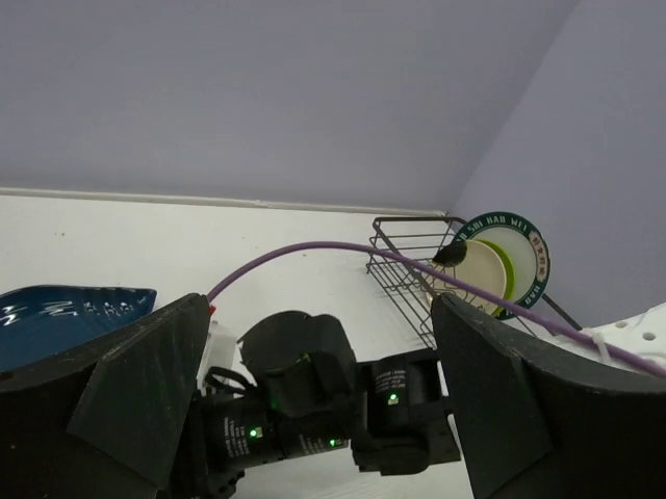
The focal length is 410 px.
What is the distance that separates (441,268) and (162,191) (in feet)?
1.746

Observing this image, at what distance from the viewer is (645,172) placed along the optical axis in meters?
0.738

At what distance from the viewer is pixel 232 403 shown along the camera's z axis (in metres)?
0.319

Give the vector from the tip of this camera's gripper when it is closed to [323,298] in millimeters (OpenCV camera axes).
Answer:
(-15, 54, 513)

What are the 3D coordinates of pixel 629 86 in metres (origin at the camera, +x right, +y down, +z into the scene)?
(0.552, -0.318, 0.758)

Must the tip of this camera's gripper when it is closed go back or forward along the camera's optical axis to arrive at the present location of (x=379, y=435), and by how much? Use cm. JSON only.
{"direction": "forward", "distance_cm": 14.3}

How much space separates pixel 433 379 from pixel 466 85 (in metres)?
0.745

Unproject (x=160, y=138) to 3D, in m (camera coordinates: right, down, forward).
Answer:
(-0.293, -0.195, 0.677)

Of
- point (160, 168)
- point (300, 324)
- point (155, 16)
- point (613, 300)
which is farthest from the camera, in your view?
point (613, 300)

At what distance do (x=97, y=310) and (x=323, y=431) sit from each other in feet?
1.066

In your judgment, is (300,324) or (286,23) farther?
(286,23)

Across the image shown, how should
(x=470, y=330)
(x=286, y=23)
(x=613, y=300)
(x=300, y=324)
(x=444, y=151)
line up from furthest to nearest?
(x=444, y=151)
(x=613, y=300)
(x=286, y=23)
(x=300, y=324)
(x=470, y=330)

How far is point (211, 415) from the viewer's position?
0.311 metres

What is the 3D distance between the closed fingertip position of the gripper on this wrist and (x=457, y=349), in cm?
5.2

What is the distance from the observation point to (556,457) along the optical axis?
0.229 ft

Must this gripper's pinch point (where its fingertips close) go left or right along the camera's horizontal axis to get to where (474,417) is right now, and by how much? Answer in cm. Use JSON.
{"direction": "right", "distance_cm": 4.3}

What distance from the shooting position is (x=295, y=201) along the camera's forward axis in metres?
0.888

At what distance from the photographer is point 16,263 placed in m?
0.510

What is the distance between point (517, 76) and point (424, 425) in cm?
87.6

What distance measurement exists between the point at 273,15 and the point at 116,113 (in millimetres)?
284

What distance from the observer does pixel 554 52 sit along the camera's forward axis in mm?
878

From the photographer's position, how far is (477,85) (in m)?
0.872

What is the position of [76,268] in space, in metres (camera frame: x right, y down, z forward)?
(-0.345, 0.018, 0.536)

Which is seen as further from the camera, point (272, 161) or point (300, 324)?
point (272, 161)

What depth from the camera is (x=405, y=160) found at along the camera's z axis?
0.940 m

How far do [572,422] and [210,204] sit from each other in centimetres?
76.6

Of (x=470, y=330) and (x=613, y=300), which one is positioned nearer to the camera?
(x=470, y=330)
